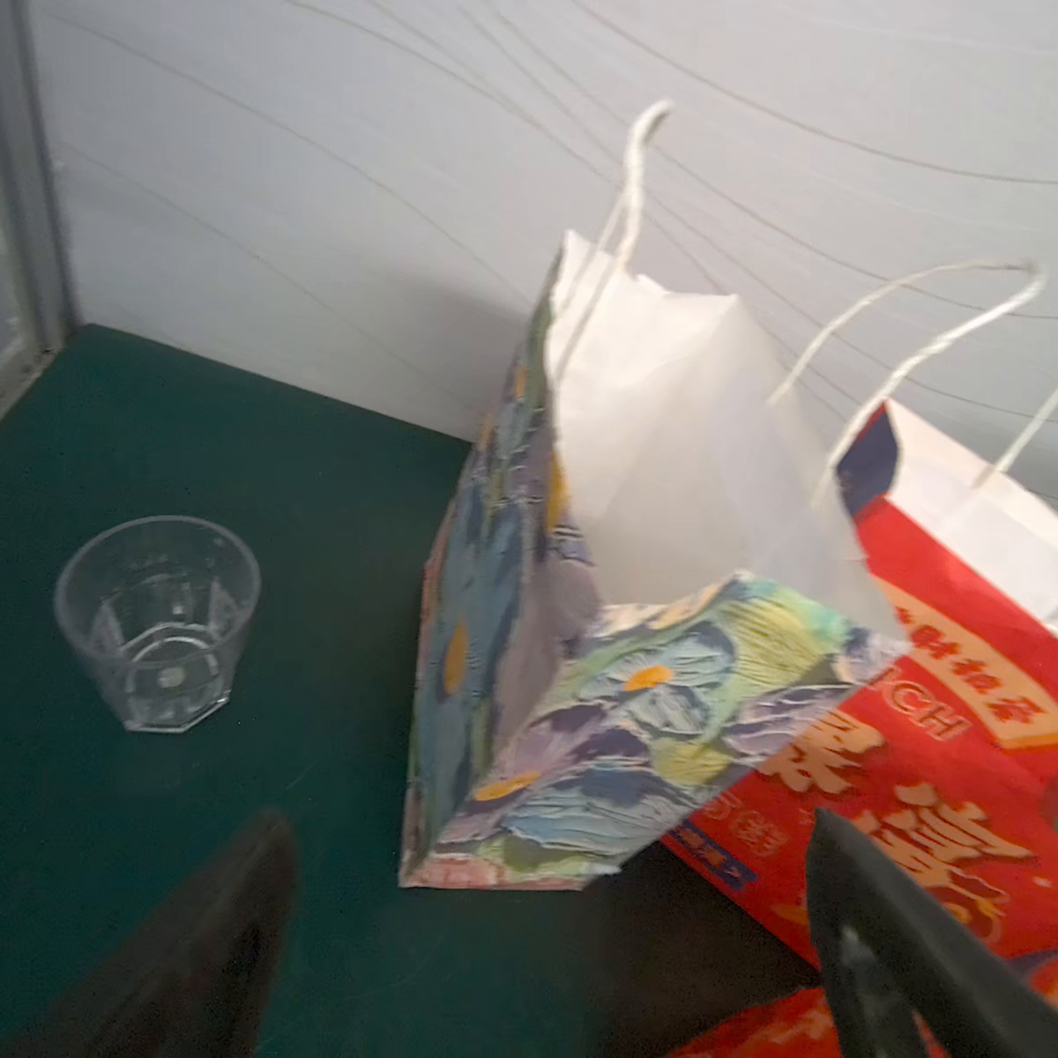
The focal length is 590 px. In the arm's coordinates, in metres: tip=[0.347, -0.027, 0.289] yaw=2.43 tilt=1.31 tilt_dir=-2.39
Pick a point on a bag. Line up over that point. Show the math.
Bag: pixel (671, 611)
Going straight down, the gripper lands: below the picture
Gap right in the picture: about 0.043 m
Gap up in the picture: about 0.067 m
Picture right, in the arm's axes = (cos(yaw), sin(yaw)) = (cos(2.43), sin(2.43)) = (-0.757, 0.653)
Picture up, in the arm's axes = (-sin(yaw), cos(yaw)) = (-0.653, -0.757)
Move = gap right * picture right + gap up * picture up = 0.043 * (-0.757, 0.653) + 0.067 * (-0.653, -0.757) = (-0.076, -0.023) m
Goal = tip + move = (0.347, -0.027) + (-0.076, -0.023) = (0.271, -0.050) m
Length of the move = sqrt((-0.076)^2 + (-0.023)^2) = 0.079 m
Lined up to begin with (within 0.02 m)? 0.079 >= 0.02, so no
